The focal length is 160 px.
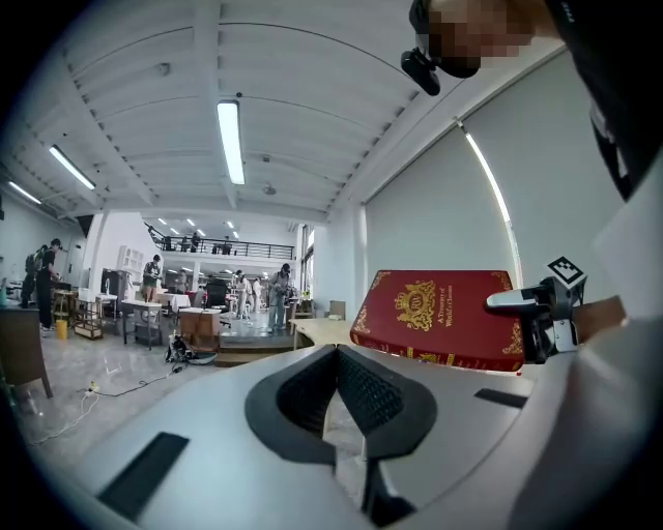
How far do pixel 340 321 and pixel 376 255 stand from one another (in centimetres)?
102.5

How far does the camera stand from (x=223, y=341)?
2323 mm

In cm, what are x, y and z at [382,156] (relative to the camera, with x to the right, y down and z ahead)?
(57.5, -132.5, 160.1)

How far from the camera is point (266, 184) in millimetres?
1941

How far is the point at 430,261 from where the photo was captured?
1315mm

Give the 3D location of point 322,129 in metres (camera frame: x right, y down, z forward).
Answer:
(-0.132, -1.548, 1.423)

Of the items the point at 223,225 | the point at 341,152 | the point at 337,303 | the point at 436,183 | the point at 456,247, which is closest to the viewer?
the point at 456,247

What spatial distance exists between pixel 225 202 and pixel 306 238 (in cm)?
267.0

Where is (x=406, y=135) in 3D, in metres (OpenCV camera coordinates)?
(0.748, -1.381, 1.256)

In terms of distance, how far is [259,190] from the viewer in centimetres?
245.9

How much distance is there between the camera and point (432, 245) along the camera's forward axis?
1.297m

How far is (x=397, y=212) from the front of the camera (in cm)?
173.3

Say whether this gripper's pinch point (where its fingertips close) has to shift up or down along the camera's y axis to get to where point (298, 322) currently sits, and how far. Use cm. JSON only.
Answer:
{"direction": "down", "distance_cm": 66.8}

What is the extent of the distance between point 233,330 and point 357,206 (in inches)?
138.41

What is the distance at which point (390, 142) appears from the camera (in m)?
1.407

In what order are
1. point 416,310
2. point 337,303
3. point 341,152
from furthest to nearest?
point 337,303
point 341,152
point 416,310

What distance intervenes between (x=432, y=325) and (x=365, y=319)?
10.8 cm

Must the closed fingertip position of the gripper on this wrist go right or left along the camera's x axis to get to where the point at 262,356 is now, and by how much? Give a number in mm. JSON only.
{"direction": "left", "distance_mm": 1133}

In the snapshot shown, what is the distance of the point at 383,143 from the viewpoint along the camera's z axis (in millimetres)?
1484

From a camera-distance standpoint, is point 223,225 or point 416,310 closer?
point 416,310

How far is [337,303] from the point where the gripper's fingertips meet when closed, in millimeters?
2613

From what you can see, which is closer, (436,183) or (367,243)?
(436,183)

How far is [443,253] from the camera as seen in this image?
3.899 feet

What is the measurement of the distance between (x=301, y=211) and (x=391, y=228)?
1.998 m

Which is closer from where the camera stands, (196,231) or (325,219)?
(325,219)

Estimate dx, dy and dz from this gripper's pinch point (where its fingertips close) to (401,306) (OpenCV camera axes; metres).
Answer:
(0.104, 0.013, 0.139)

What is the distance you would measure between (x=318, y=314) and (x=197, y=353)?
2325mm
